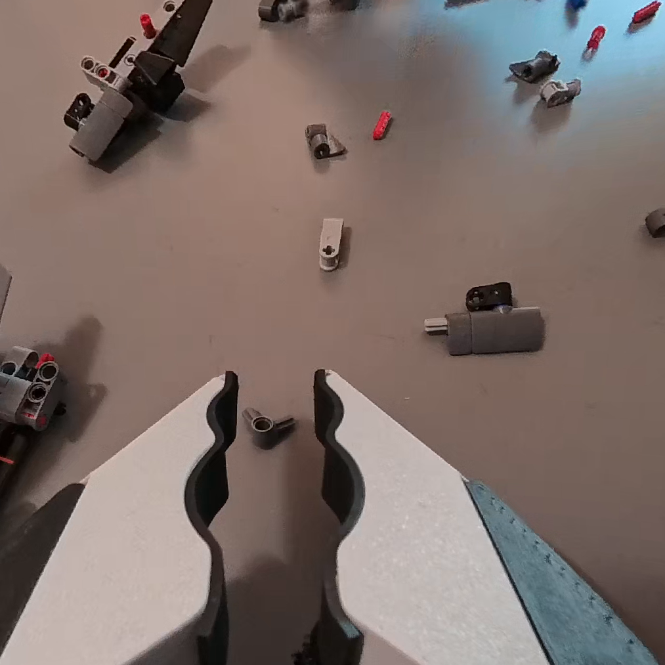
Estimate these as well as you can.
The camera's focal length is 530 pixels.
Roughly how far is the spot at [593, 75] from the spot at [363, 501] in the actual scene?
That's roughly 27.4 centimetres.
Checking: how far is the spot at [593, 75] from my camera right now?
Roughly 29.1 centimetres from the viewpoint.
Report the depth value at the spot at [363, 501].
Looks like 8.6 centimetres.
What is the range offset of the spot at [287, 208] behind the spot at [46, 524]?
Estimated 16.6 centimetres.
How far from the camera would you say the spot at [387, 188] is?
It's about 24.8 centimetres away.
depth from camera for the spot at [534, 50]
I'd estimate 30.4 centimetres.
